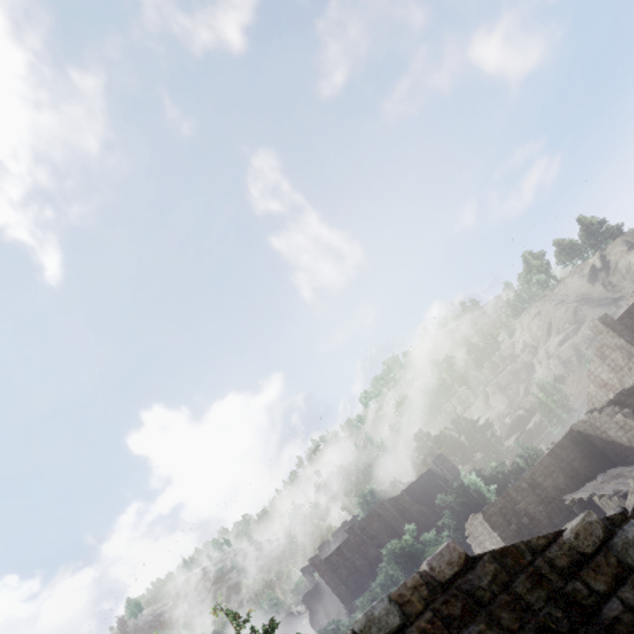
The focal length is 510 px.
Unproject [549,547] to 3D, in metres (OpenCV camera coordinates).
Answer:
(3.27, 3.27, 6.85)

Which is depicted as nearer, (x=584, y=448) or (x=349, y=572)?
(x=584, y=448)

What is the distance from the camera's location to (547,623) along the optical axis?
20.6ft

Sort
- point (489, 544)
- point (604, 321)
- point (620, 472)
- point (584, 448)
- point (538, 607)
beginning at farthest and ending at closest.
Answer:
1. point (604, 321)
2. point (584, 448)
3. point (489, 544)
4. point (620, 472)
5. point (538, 607)

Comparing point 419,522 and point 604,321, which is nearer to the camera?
point 604,321

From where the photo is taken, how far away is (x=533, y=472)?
34.3m

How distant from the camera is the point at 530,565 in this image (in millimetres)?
6707

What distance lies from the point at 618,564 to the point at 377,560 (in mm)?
49328

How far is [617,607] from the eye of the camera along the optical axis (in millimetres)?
6387

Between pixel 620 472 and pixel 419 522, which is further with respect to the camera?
pixel 419 522

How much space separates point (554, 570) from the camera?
263 inches

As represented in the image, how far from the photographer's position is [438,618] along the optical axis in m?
6.30

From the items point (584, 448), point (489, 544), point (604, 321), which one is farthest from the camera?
point (604, 321)

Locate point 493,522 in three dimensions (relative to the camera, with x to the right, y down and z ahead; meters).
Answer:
(11.34, 13.32, 31.50)

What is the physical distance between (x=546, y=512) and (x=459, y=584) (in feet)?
100

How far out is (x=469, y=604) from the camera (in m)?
6.41

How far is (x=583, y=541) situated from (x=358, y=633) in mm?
3414

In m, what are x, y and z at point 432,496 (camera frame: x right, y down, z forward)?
(14.75, 23.25, 63.12)

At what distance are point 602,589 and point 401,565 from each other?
4014 centimetres

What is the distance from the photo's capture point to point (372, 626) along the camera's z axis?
6.20 metres

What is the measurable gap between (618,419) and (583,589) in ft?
100

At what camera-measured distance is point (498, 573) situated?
21.8 feet

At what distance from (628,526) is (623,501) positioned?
32.2m
